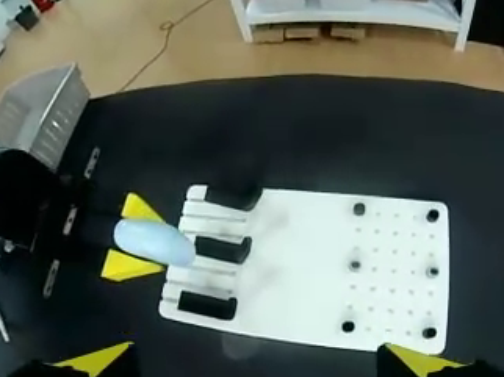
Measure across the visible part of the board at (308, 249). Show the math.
Actual span ≈ 15.8 cm
Opposite edges: (300, 343), (313, 192)
Span in pixels = √((313 - 300)² + (343 - 192)²) = 152 px
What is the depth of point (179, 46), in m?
1.686
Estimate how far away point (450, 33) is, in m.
1.362
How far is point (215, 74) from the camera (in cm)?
152.9
